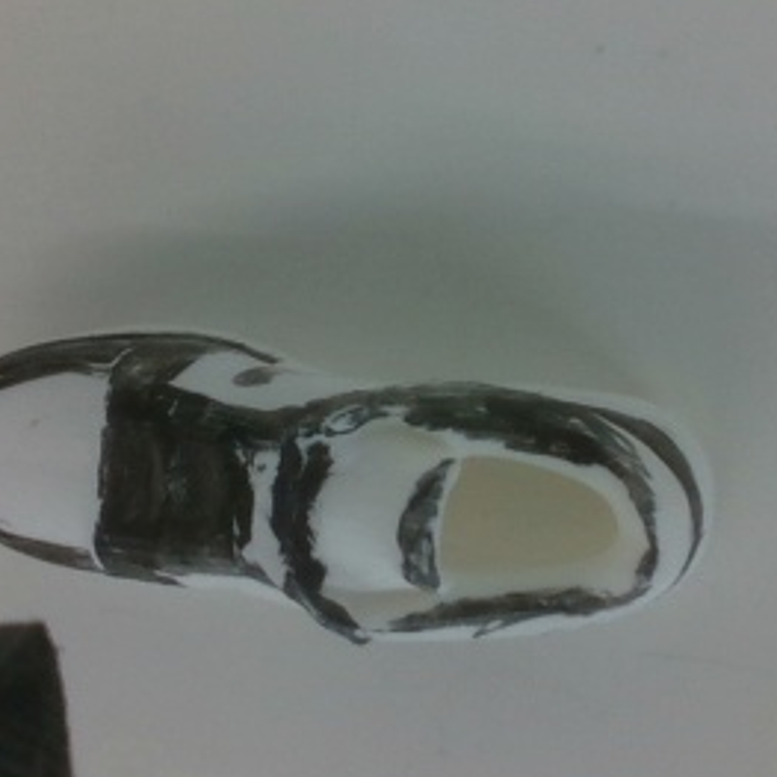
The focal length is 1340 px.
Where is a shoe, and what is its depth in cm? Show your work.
Pixel: (450, 509)
Endpoints: (300, 604), (335, 379)
Apparent size = sqrt((335 - 300)**2 + (604 - 379)**2) = 228 px
True size ~ 4.4 cm
Distance from the camera = focal length * true size / apparent size = 1340 * 4.4 / 228 = 25.9 cm
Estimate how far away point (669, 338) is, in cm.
30.7
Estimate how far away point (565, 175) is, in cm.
30.9
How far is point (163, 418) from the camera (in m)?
0.269
